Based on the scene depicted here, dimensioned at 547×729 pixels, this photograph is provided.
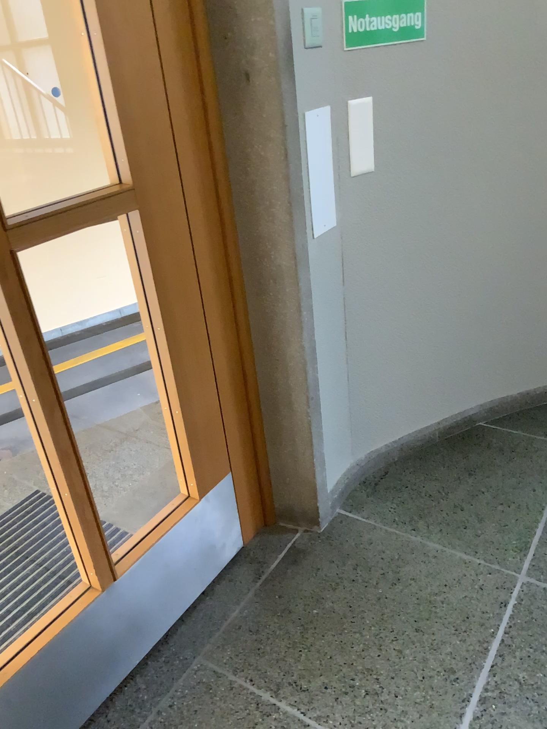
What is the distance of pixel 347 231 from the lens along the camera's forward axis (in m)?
1.85

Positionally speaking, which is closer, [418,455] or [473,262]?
[473,262]

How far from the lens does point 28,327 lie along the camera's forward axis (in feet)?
3.98

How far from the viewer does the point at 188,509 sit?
68.9 inches

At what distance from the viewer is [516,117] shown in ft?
6.62

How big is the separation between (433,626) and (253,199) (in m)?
1.25

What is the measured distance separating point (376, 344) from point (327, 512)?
599 mm

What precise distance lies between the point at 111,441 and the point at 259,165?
157 centimetres

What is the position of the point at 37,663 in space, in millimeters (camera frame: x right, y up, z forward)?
(-532, -695, 1369)

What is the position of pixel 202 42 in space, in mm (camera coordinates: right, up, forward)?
(-165, 739, 1423)

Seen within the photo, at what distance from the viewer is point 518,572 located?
1772 mm

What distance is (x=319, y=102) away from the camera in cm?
163

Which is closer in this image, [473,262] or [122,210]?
[122,210]

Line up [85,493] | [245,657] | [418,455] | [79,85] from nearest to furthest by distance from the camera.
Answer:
[79,85] < [85,493] < [245,657] < [418,455]

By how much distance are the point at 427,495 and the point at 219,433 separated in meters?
0.82

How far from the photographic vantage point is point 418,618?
66.6 inches

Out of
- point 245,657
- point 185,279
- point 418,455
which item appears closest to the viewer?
point 185,279

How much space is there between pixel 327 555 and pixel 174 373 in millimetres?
819

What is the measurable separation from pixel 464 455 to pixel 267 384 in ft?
3.11

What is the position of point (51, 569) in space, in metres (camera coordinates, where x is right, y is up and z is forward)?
(-0.74, -0.71, 2.03)

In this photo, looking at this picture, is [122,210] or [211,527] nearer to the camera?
[122,210]

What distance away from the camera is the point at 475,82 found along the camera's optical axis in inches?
75.0

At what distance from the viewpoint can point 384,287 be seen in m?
2.03
